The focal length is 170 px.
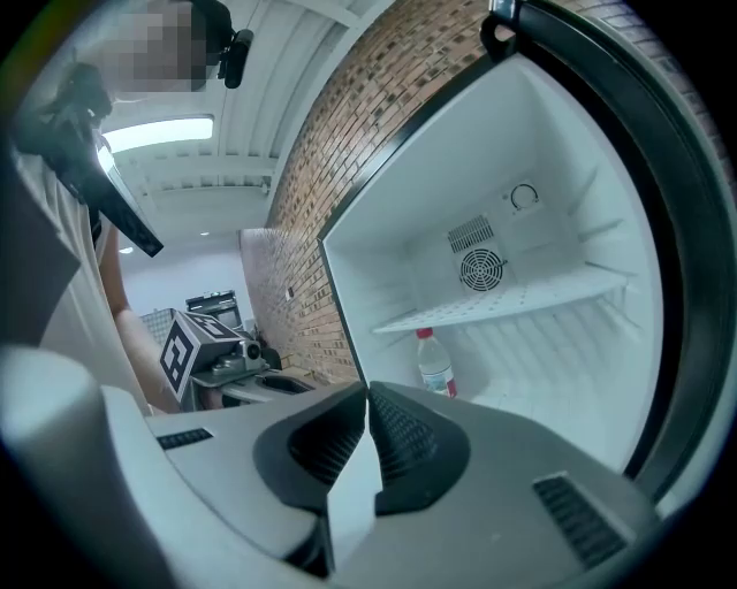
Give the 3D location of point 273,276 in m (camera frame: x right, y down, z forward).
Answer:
(-1.148, -0.203, 1.998)

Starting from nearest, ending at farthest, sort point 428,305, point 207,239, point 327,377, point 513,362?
point 513,362
point 428,305
point 327,377
point 207,239

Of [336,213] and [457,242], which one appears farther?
[457,242]

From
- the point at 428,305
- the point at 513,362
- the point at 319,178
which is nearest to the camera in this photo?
the point at 513,362

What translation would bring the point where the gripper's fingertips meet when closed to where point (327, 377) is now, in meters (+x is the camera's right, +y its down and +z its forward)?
(-0.322, 0.672, 1.270)

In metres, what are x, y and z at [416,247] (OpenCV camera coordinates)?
(0.119, -0.108, 0.397)

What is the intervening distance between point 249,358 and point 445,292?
0.369 metres

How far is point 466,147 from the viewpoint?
0.486 feet

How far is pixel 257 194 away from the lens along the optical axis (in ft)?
5.724

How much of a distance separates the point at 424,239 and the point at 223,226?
2.482 m

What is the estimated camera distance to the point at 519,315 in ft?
0.839

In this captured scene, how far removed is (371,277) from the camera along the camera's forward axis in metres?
0.364

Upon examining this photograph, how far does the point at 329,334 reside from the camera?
3.806 ft

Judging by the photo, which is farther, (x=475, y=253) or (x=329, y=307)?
(x=329, y=307)

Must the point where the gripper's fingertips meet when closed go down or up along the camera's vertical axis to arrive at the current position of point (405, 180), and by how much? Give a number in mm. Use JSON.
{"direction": "up", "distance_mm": 198}

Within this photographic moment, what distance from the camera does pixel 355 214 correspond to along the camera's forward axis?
258 millimetres

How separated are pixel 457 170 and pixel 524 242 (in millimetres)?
168

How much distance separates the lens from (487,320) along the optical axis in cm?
30.6

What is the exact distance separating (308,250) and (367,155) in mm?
739

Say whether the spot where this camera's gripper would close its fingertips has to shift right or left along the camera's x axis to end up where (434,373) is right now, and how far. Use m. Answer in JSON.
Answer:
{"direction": "right", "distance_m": 0.137}

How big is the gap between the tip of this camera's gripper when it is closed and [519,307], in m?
0.169

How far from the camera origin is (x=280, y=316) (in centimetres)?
211.2

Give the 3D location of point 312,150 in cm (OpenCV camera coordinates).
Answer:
(-34.2, -91.5, 89.9)

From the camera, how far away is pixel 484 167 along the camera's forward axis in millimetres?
183

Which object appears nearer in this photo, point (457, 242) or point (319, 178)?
point (457, 242)

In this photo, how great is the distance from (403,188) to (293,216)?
51.70 inches

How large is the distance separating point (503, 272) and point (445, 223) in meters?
0.150
